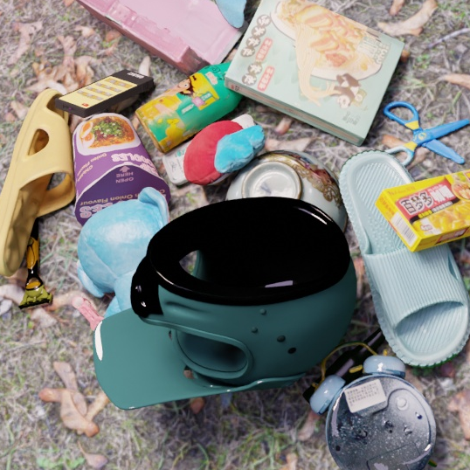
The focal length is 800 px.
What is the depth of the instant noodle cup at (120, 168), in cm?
103.6
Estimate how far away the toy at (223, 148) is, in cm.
99.1
